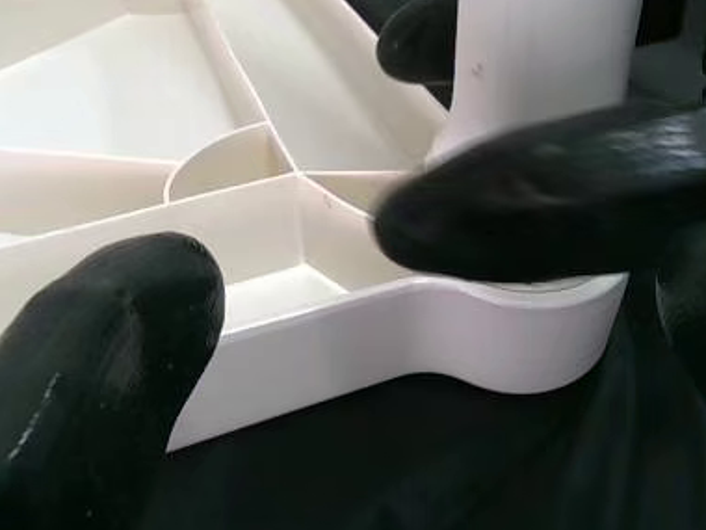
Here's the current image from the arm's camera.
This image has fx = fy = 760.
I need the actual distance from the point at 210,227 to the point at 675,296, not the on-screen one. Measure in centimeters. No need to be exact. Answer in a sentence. A straight line from the point at 210,227 to the point at 675,296 would be 11 cm long.
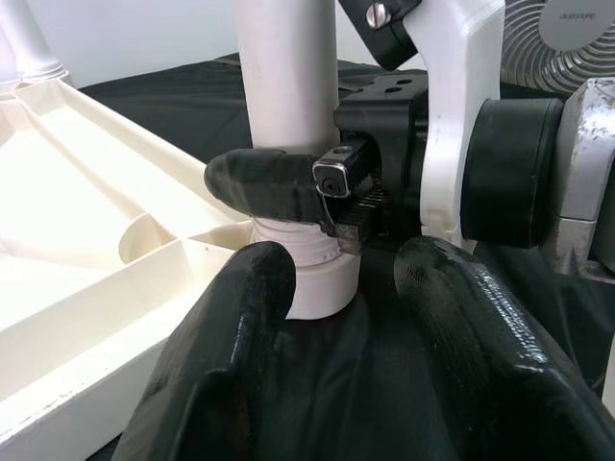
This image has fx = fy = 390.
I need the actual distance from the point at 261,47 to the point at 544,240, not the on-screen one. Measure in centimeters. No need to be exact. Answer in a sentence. A straight line from the point at 261,47 to the point at 544,240 would be 10 cm long.
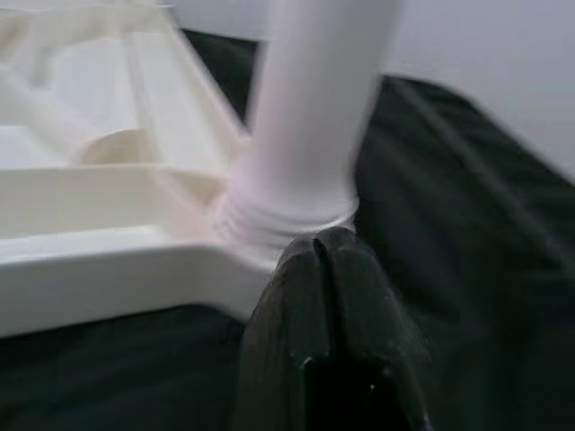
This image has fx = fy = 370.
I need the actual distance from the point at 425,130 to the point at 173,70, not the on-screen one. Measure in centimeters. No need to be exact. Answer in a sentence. A straight line from the point at 425,130 to the point at 173,70 would be 24 cm long.
